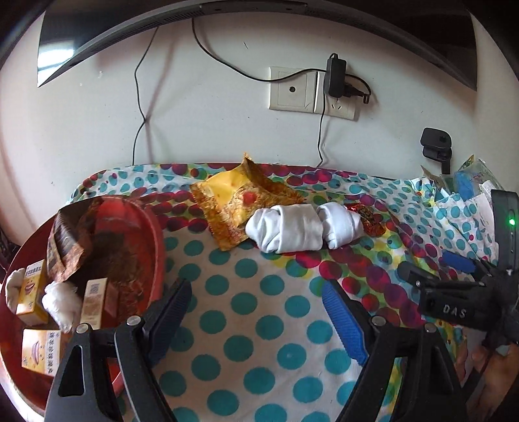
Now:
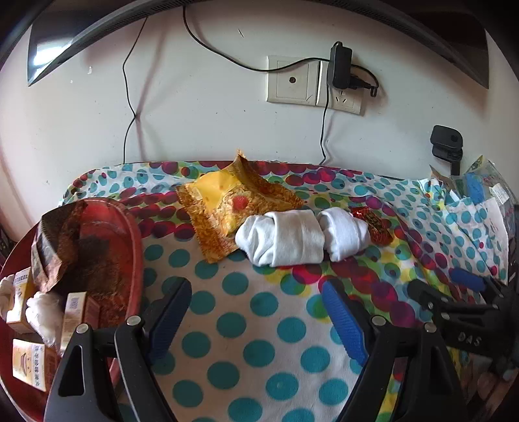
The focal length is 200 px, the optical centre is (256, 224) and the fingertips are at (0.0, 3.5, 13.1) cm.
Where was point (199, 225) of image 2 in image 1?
[212, 218]
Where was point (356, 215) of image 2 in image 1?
[351, 209]
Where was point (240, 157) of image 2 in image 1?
[247, 159]
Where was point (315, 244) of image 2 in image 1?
[314, 232]
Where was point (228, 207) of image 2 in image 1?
[239, 202]
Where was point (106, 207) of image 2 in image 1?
[122, 204]
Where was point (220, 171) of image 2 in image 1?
[231, 171]
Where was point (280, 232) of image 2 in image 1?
[285, 222]
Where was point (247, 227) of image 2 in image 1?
[257, 218]
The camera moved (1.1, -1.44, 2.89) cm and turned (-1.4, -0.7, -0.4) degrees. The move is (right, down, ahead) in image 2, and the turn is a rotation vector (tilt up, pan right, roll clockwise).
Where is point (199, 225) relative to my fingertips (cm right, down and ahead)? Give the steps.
Match in image 1: (212, 218)
Lens distortion: small
With the camera's turn undone = (212, 218) rotated by (1.4, 0.7, 0.4) degrees = (215, 213)
Parallax in x = 215 - 199 = 16 px
Pixels from centre = 215 - 256 = -41 px
Depth = (focal length * move right - pixels from centre * move ahead) / parallax = (200 * 1.1 - (-41) * 2.89) / 16 = (220 - (-118.49)) / 16 = 338.49 / 16 = 21.2 cm
Right of the camera ~ -6.2 cm
Down from the camera ~ 0.1 cm
Offset = (right, down, depth) - fingertips = (-6.2, 0.1, 21.2) - (0.0, 3.5, 13.1) = (-6.2, -3.4, 8.1) cm
Between the fingers? no
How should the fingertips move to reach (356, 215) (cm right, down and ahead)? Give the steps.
Match in image 1: (351, 209)
Lens distortion: small
With the camera's turn undone = (351, 209) rotated by (1.4, 0.7, 0.4) degrees = (354, 205)
Parallax in y = 205 - 215 = -10 px
Pixels from centre = 205 - 224 = -19 px
Depth = (focal length * move down - pixels from centre * move ahead) / parallax = (200 * (-1.44) - (-19) * 2.89) / (-10) = (-288 - (-54.91)) / (-10) = -233.09 / (-10) = 23.3 cm
Right of the camera ~ 12.9 cm
Down from the camera ~ -1.1 cm
Offset = (right, down, depth) - fingertips = (12.9, -1.1, 23.3) - (0.0, 3.5, 13.1) = (12.9, -4.6, 10.2) cm
Between the fingers? no
